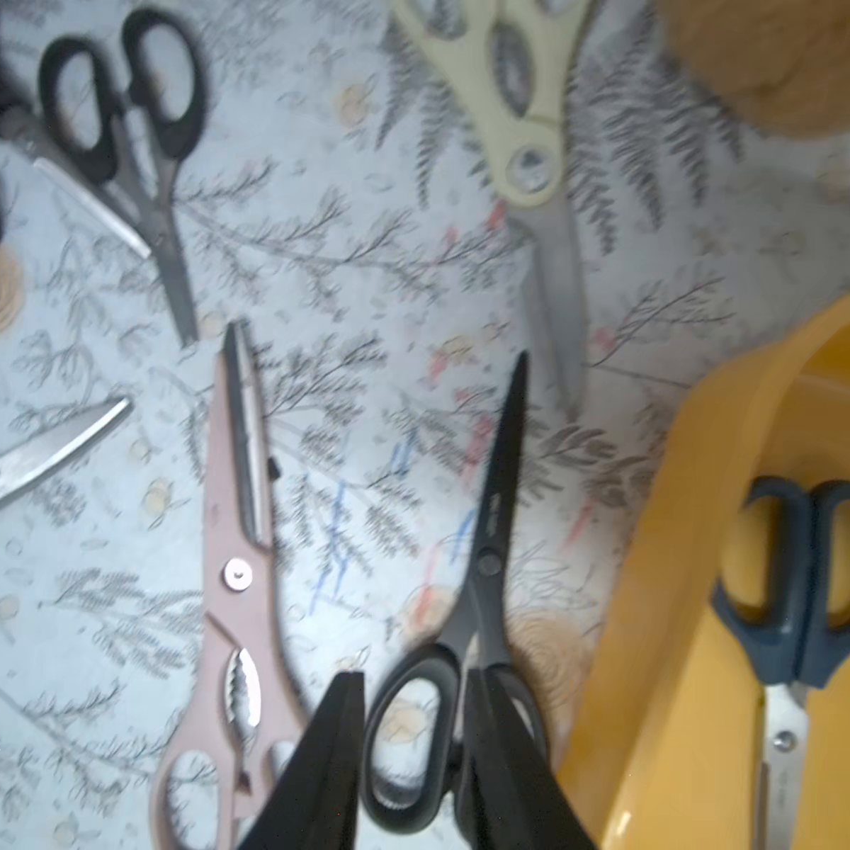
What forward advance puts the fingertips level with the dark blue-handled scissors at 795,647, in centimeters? 5.6 centimeters.
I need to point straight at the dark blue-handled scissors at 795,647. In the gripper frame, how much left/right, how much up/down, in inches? 5.3 inches right; 2.1 inches down.
